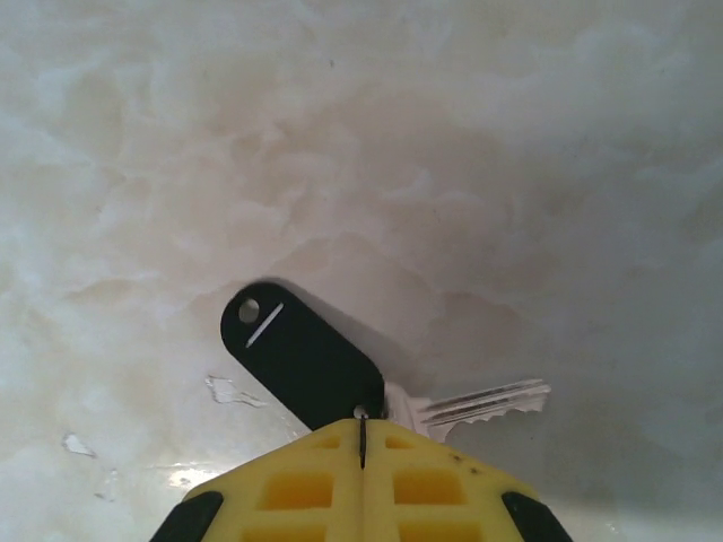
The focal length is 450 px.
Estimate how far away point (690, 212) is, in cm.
10.1
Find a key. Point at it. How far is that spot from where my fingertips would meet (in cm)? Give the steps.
Where the fingertips would meet: at (364, 443), depth ≈ 9.3 cm
Key: at (298, 351), depth ≈ 11.7 cm
Forward = object depth - fingertip depth = 11.7 - 9.3 = 2.4 cm
Right of the fingertips ≈ -1.7 cm
Down from the fingertips ≈ -1.5 cm
Total distance = √(forward² + right² + down²) = √(2.4² + (-1.7)² + (-1.5)²) = 3.3 cm
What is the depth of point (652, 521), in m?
0.104
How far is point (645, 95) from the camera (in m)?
0.103
